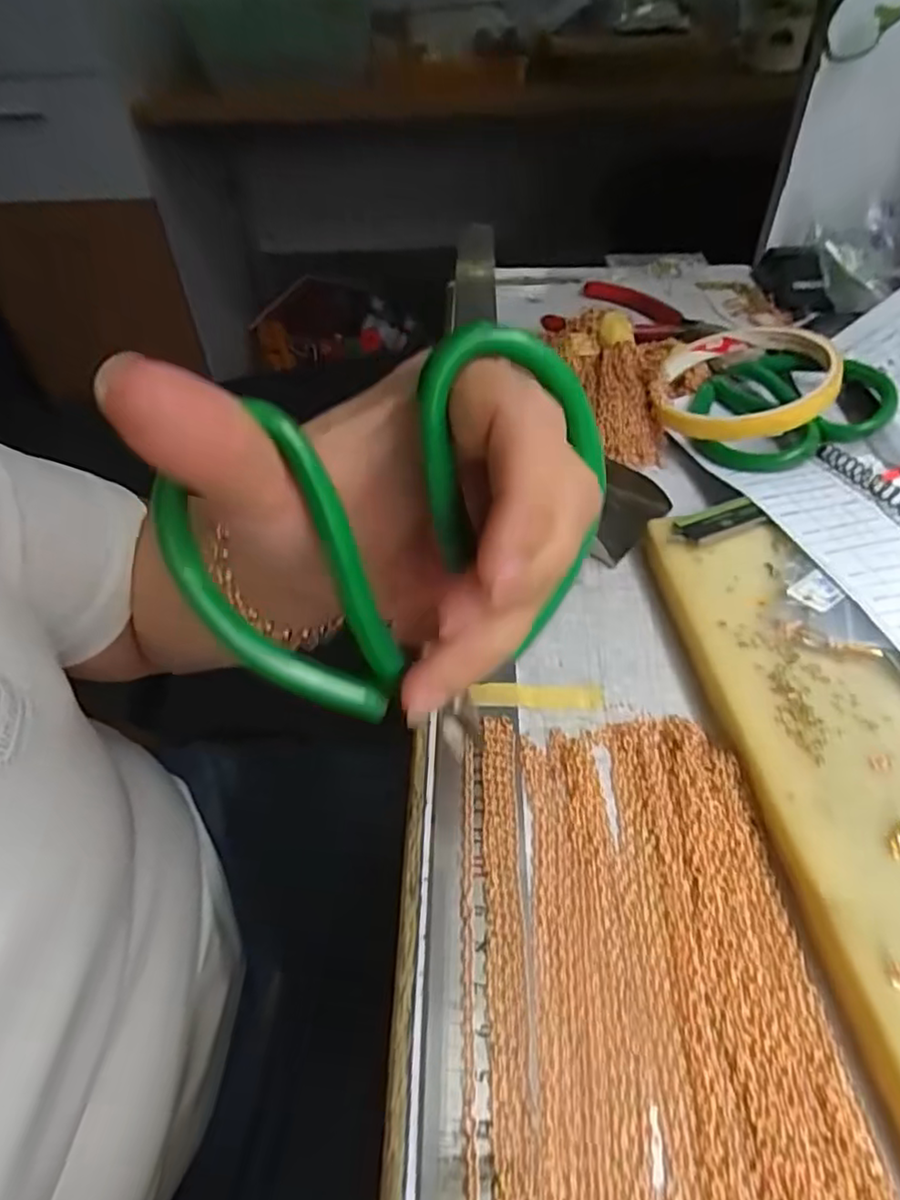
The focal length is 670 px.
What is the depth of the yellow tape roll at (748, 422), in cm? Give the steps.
Edges: (655, 400), (843, 368)
Real size ~ 9.5 cm
Size in pixels = sqrt((843 - 655)**2 + (400 - 368)**2) = 191 px
Depth = focal length * real size / size in pixels = 670 * 9.5 / 191 = 33.3 cm
